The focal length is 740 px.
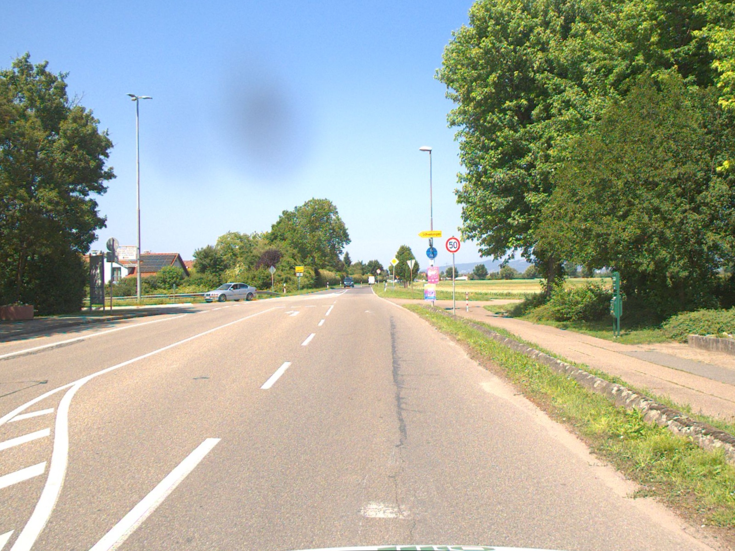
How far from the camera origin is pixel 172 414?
8107 millimetres

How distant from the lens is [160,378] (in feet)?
36.2

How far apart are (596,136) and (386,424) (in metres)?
16.2

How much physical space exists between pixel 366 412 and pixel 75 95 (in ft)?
95.3

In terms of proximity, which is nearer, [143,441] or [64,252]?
[143,441]

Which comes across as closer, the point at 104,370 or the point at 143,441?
the point at 143,441

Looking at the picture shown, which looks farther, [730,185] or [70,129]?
[70,129]

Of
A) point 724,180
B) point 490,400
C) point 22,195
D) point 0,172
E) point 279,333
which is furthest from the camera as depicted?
point 0,172

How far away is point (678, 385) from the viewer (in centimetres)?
1074

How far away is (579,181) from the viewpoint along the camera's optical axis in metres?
22.2

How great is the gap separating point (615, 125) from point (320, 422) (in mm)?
17126

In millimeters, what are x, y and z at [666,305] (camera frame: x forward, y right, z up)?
(22482, 9208, -870)

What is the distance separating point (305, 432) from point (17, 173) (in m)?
27.2

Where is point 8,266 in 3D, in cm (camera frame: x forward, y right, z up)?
(3630, -1723, 42)

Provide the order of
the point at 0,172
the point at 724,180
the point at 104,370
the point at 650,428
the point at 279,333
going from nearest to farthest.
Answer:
the point at 650,428, the point at 104,370, the point at 279,333, the point at 724,180, the point at 0,172

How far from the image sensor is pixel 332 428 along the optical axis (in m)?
7.31

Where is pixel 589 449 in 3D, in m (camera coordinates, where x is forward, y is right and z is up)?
(6.57, 1.99, -1.49)

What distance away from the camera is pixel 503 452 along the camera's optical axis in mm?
6386

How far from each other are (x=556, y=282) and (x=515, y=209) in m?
4.02

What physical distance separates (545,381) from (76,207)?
93.3ft

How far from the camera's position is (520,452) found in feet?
21.0

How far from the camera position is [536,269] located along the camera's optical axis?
34.3 metres

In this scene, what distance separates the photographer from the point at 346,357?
13303mm
